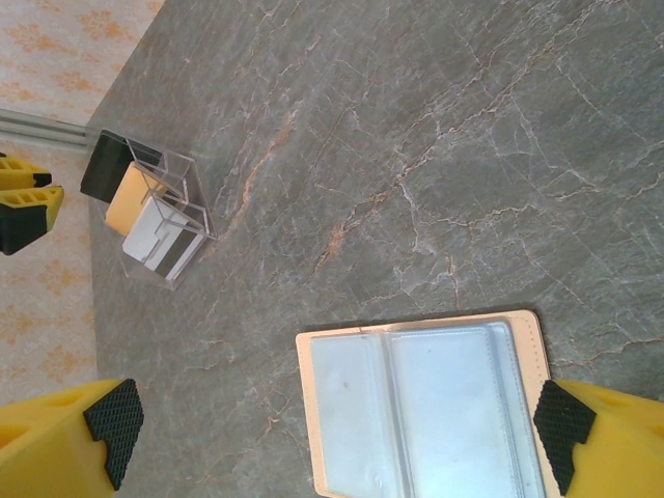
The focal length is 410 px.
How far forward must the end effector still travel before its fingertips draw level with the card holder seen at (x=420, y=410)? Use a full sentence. Measured along the approach axis, the fingertips are short of the card holder seen at (x=420, y=410) by 8.3 cm.
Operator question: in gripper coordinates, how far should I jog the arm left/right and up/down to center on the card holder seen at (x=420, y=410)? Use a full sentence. It's 4.4 cm to the right and 9.7 cm down in the gripper's frame.
